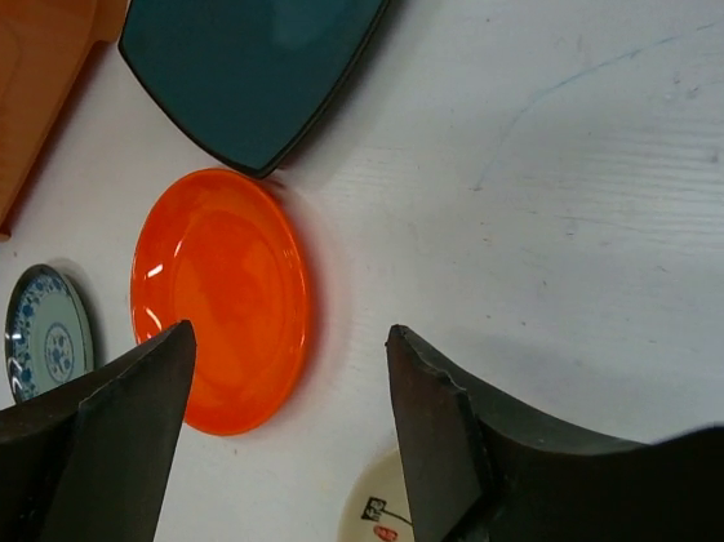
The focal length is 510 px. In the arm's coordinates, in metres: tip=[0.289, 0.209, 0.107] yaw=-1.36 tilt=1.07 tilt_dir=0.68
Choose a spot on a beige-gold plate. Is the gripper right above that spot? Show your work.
Beige-gold plate: pixel (376, 532)
Spot straight below the gripper: (431, 322)
Gap right in the image ≈ -0.024 m
Gap up in the image ≈ -0.097 m
Image right, in the arm's axes = (cos(yaw), sin(yaw)) = (cos(-1.36), sin(-1.36)) = (0.209, -0.978)
Image up, in the arm's axes = (-sin(yaw), cos(yaw)) = (0.978, 0.209)
Move = gap right × image right + gap up × image up = -0.024 × (0.209, -0.978) + (-0.097) × (0.978, 0.209) = (-0.100, 0.003) m
New position = tip + move = (0.289, 0.209) + (-0.100, 0.003) = (0.189, 0.212) m
Length of the move = √((-0.100)² + 0.003²) = 0.100 m
Lined up (within 0.02 m)? 0.100 ≥ 0.02, so no
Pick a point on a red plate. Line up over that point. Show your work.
Red plate: pixel (221, 300)
Spot straight below the gripper: (431, 322)
Gap right in the image ≈ -0.131 m
Gap up in the image ≈ 0.006 m
Image right, in the arm's axes = (cos(yaw), sin(yaw)) = (cos(-1.36), sin(-1.36)) = (0.209, -0.978)
Image up, in the arm's axes = (-sin(yaw), cos(yaw)) = (0.978, 0.209)
Move = gap right × image right + gap up × image up = -0.131 × (0.209, -0.978) + 0.006 × (0.978, 0.209) = (-0.022, 0.129) m
New position = tip + move = (0.289, 0.209) + (-0.022, 0.129) = (0.267, 0.338) m
Length of the move = √((-0.022)² + 0.129²) = 0.131 m
Lined up before the move (within 0.02 m)? 0.131 ≥ 0.02, so no
